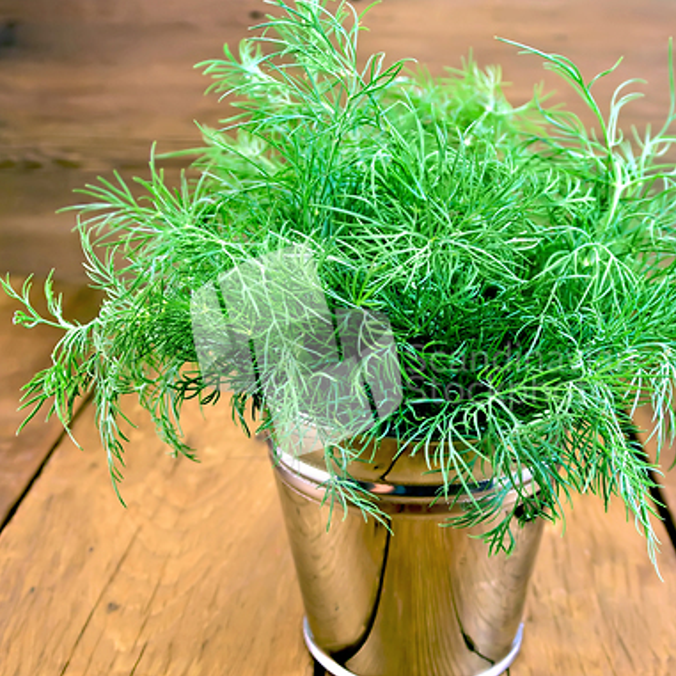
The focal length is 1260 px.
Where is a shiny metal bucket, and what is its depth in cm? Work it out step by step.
Location: (403, 581)
Opposite edges: (272, 456), (506, 666)
Apparent span = sqrt((506 - 272)^2 + (666 - 456)^2) = 314 px
Actual span ≈ 10.7 cm
Distance = focal length * actual span / apparent span = 1260 * 10.7 / 314 = 42.9 cm
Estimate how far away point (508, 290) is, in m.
0.382
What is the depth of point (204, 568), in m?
0.496
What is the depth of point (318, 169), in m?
0.388
